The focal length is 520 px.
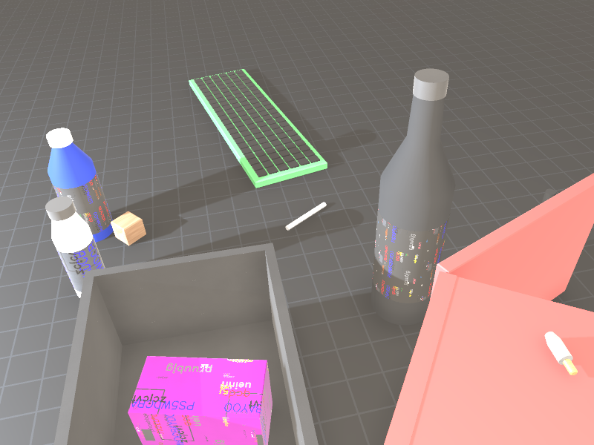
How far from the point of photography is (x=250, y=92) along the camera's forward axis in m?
1.090

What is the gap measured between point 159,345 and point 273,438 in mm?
182

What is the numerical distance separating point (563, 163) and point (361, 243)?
40.2 cm

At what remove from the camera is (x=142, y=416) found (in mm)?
468

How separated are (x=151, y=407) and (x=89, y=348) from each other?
85mm

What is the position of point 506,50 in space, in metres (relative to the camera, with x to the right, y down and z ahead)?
(0.502, -0.411, 1.247)

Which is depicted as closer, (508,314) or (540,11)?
(508,314)

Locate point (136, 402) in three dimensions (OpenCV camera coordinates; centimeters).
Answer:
(-14.5, 16.3, 47.2)

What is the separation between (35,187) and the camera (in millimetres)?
882

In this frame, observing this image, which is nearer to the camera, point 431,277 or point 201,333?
point 431,277

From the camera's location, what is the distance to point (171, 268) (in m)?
0.555

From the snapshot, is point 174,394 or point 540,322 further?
point 174,394

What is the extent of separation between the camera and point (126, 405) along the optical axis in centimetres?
55.7

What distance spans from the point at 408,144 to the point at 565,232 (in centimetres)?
20.2

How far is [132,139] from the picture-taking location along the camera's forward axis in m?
0.993

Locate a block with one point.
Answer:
[128, 228]

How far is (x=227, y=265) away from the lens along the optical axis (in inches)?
22.33

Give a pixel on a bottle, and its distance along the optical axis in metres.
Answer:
(79,182), 0.702 metres

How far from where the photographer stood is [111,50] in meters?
1.342
